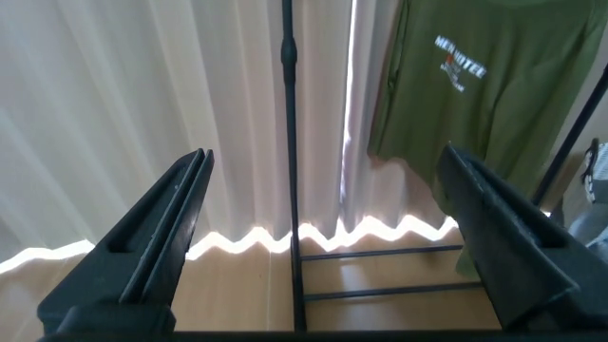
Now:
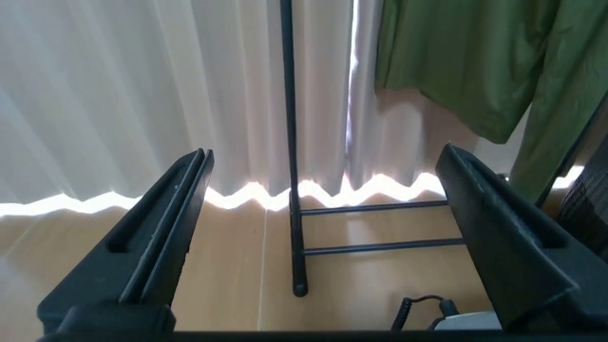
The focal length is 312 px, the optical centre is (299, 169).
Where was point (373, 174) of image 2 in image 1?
[364, 216]
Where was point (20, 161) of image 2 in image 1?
[50, 217]
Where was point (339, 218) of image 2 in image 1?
[335, 264]
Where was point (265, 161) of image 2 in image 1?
[269, 212]
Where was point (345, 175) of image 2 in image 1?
[339, 218]
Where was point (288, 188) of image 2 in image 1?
[290, 231]
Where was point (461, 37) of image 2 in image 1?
[433, 131]
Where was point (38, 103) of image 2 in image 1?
[70, 171]
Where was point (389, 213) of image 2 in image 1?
[378, 255]
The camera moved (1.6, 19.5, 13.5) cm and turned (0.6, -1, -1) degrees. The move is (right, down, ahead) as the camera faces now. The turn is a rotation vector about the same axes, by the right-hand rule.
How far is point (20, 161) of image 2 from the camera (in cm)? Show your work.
Match in image 1: (50, 217)
Lens distortion: small
With the camera's turn undone = (50, 217) rotated by (-0.6, 1, 1) degrees = (58, 215)
Disparity in y = 215 − 161 = 54 px
Pixels from centre = 215 − 169 = 46 px
Depth = (focal length × move down − pixels from centre × move ahead) / disparity = (312 × 19.5 − 46 × 13.5) / 54 = (6084 − 621) / 54 = 5463 / 54 = 101.2 cm
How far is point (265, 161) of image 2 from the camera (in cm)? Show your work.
Match in image 1: (269, 212)
Lens distortion: small
With the camera's turn undone = (269, 212) rotated by (-0.6, 1, 1) degrees = (274, 215)
Disparity in y = 215 − 161 = 54 px
Pixels from centre = 215 − 169 = 46 px
Depth = (focal length × move down − pixels from centre × move ahead) / disparity = (312 × 19.5 − 46 × 13.5) / 54 = (6084 − 621) / 54 = 5463 / 54 = 101.2 cm
